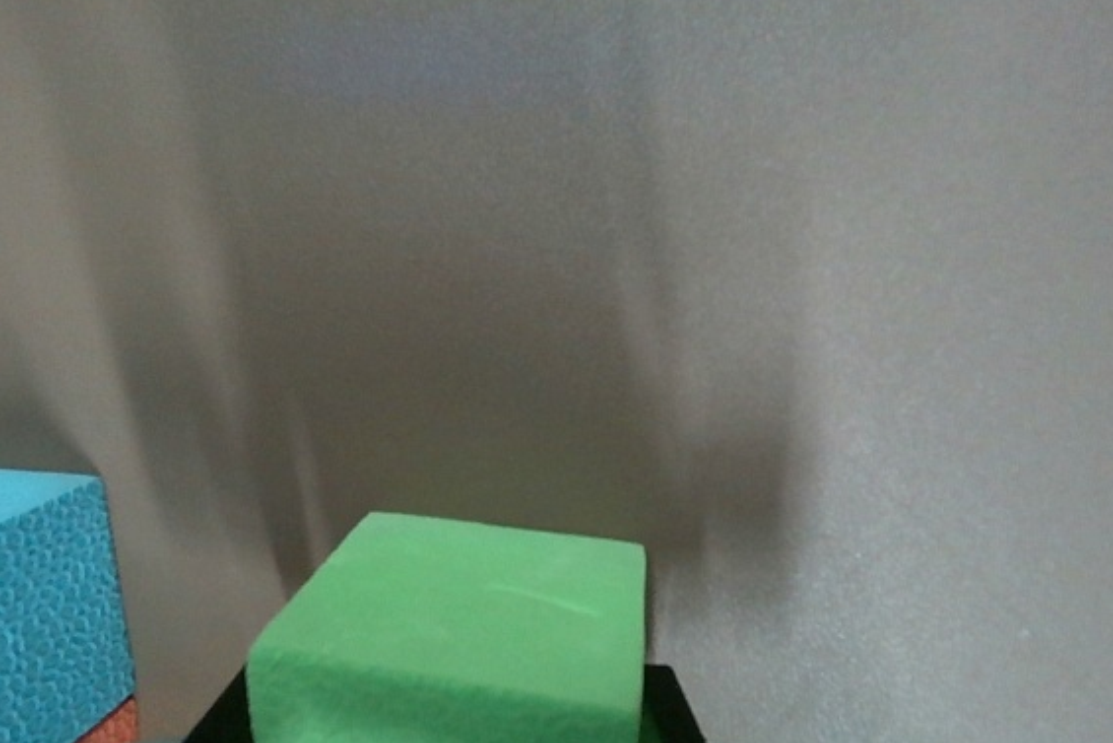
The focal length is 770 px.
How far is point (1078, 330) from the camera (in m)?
0.132
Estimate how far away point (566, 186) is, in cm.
14.4
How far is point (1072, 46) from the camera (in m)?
0.123
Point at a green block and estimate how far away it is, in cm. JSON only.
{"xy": [448, 684], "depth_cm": 11.3}
